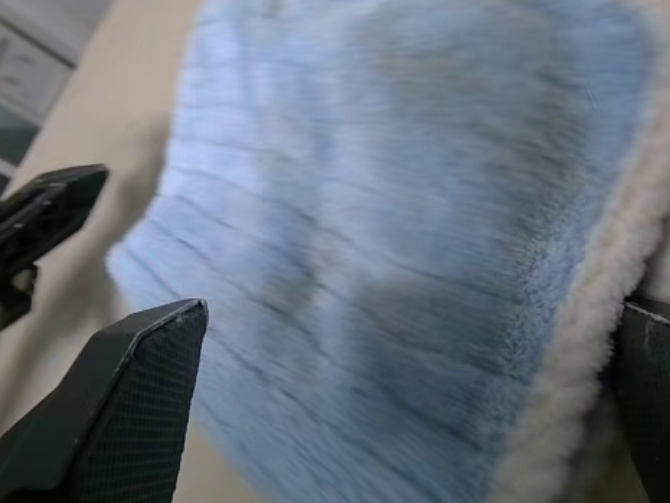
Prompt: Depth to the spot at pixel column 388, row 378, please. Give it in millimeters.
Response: 100 millimeters.

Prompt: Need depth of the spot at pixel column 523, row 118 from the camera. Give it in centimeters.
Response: 9.9 centimeters.

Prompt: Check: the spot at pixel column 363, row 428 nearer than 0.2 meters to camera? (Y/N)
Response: Y.

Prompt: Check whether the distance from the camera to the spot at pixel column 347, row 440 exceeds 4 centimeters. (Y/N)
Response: Y.

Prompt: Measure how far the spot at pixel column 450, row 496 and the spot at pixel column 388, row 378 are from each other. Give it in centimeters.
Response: 2.2 centimeters.

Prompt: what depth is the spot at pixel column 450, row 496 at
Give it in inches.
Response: 3.4 inches.

